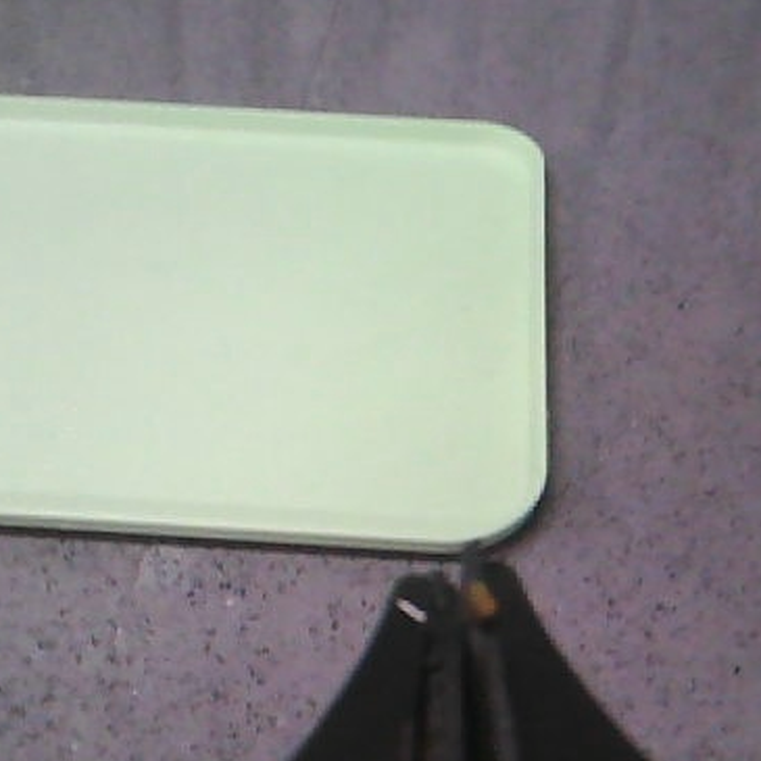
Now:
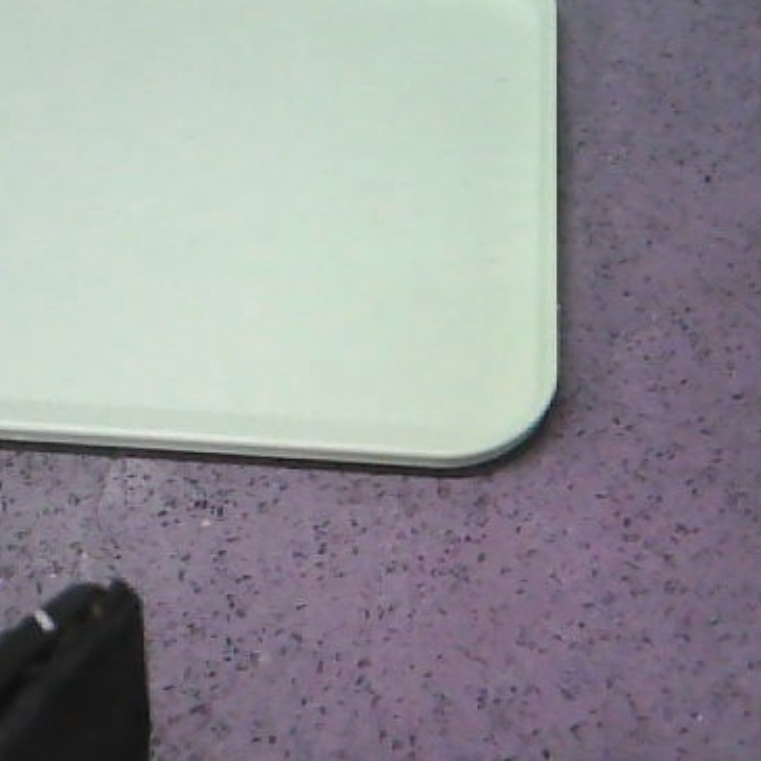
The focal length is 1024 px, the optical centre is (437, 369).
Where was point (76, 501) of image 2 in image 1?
[112, 582]
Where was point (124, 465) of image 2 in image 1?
[156, 552]
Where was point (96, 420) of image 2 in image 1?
[134, 510]
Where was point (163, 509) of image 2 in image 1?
[192, 590]
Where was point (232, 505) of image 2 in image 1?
[254, 587]
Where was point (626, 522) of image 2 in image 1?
[610, 602]
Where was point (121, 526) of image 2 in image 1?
[154, 605]
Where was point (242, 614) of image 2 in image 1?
[262, 682]
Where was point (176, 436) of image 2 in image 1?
[205, 524]
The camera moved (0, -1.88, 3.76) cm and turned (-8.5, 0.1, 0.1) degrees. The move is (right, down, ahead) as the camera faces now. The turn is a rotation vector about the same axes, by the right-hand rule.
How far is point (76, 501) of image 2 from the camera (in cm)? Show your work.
Same point in image 1: (112, 582)
Lens distortion: small
Corrected for the turn = (112, 582) rotated by (8.5, -0.1, -0.1) degrees = (117, 428)
Shift in y = 428 - 501 = -73 px
Pixels from centre = 428 - 369 = 59 px
Depth = (focal length * move down - pixels from centre * move ahead) / shift = (1024 * (-1.88) - 59 * 3.76) / (-73) = (-1925.12 - 221.84) / (-73) = -2146.96 / (-73) = 29.4 cm
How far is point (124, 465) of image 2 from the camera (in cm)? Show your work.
Same point in image 1: (156, 552)
Lens distortion: small
Corrected for the turn = (156, 552) rotated by (8.5, -0.1, -0.1) degrees = (159, 399)
Shift in y = 399 - 465 = -66 px
Pixels from centre = 399 - 369 = 30 px
Depth = (focal length * move down - pixels from centre * move ahead) / shift = (1024 * (-1.88) - 30 * 3.76) / (-66) = (-1925.12 - 112.8) / (-66) = -2037.92 / (-66) = 30.9 cm
